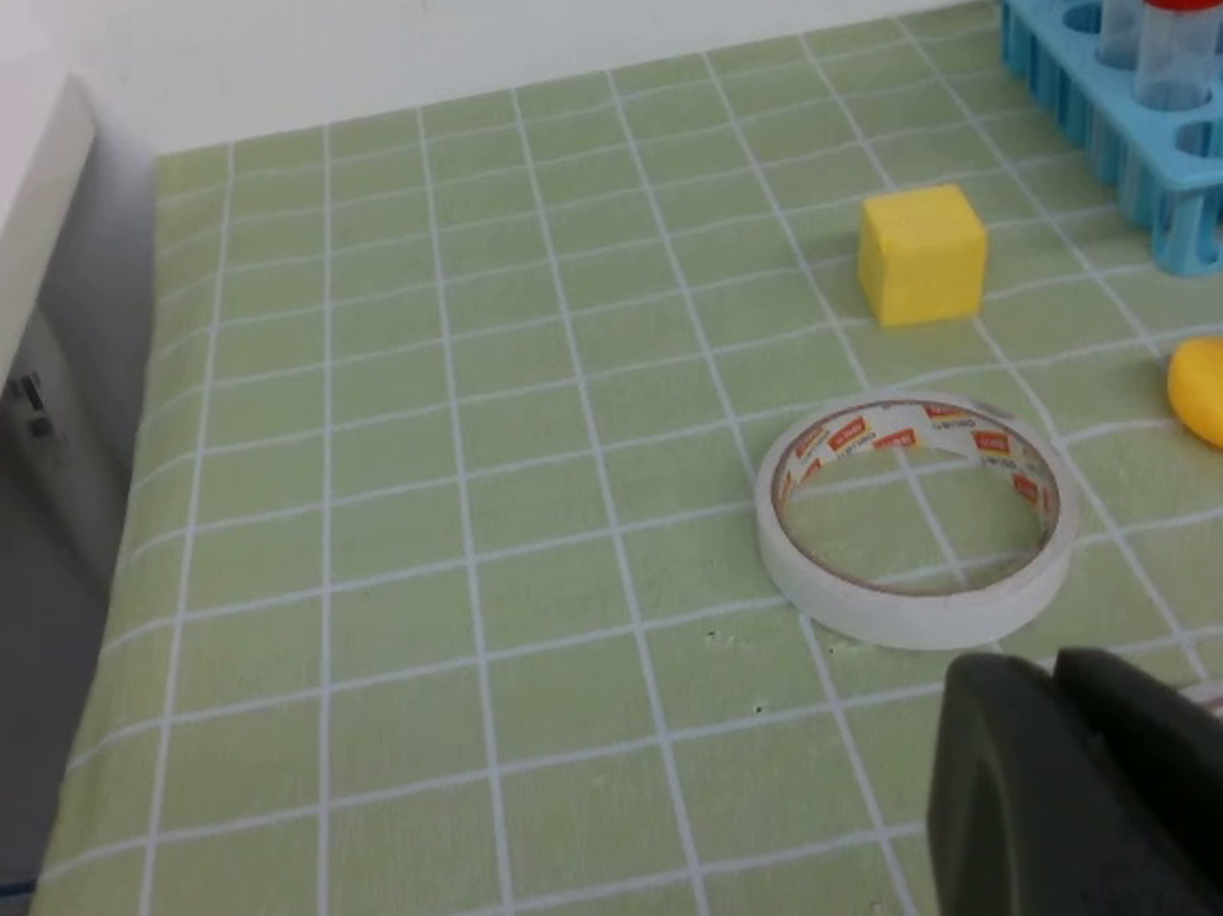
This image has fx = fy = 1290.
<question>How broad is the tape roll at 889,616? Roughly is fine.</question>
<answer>9 centimeters or so.</answer>
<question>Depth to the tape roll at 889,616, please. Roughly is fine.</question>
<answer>It's about 37 centimeters away.</answer>
